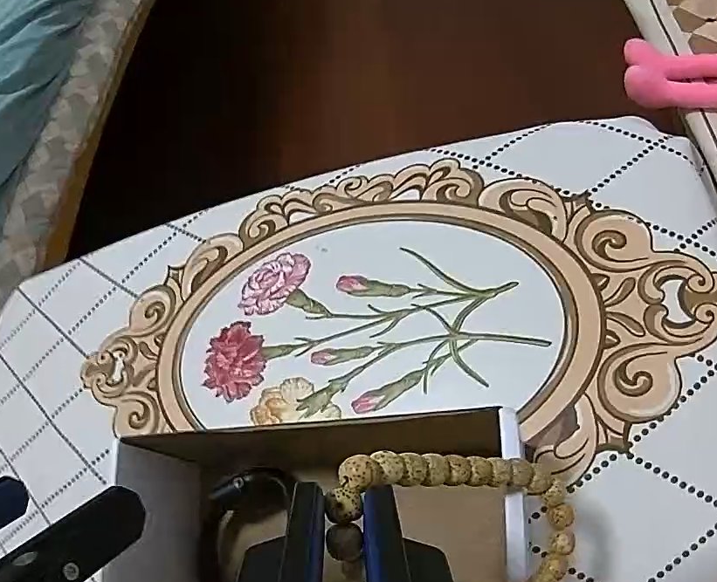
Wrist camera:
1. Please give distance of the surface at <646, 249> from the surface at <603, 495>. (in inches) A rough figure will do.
~5in
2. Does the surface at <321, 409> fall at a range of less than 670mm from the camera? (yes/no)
Yes
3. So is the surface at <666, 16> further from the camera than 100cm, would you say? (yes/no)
No
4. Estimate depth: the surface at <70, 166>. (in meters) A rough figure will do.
~0.58m
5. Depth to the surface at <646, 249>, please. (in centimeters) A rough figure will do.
~25cm
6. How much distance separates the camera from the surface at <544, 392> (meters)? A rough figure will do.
~0.24m
